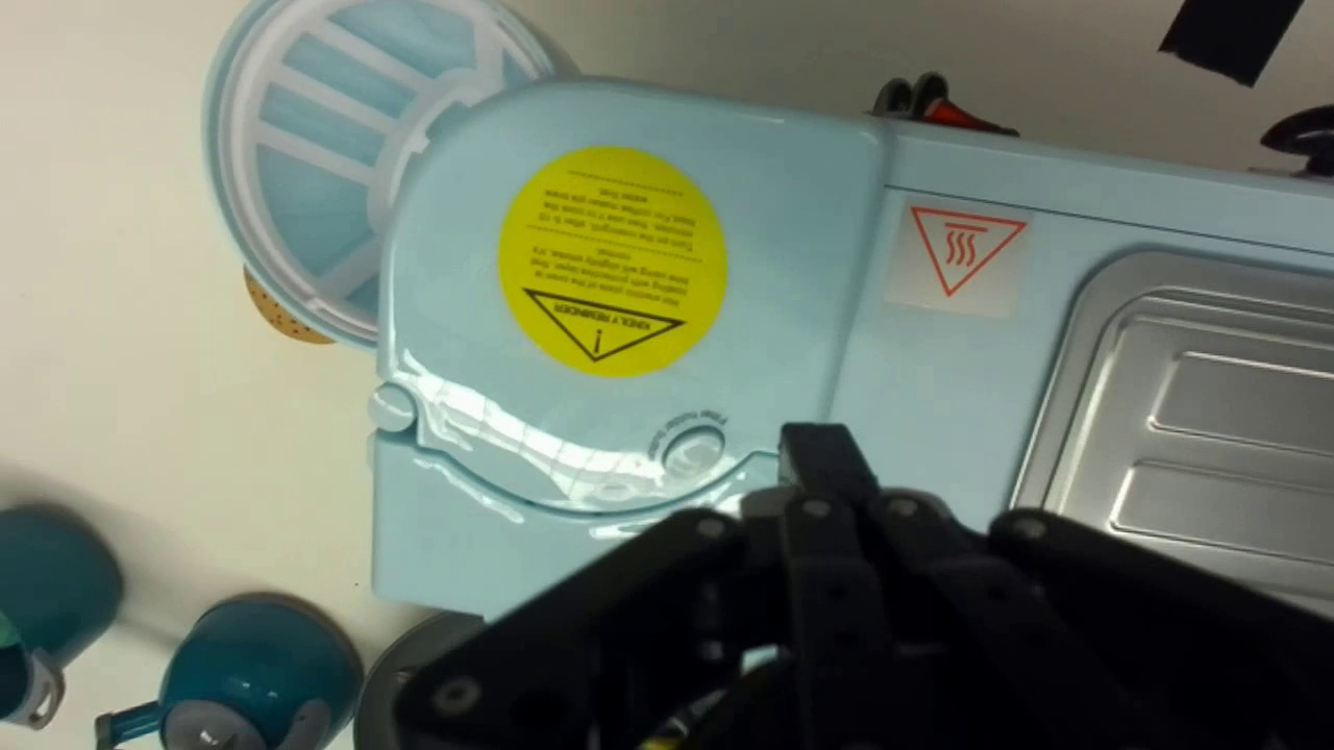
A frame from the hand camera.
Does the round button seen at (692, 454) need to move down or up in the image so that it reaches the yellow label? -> up
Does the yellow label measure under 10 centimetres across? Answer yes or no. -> Yes
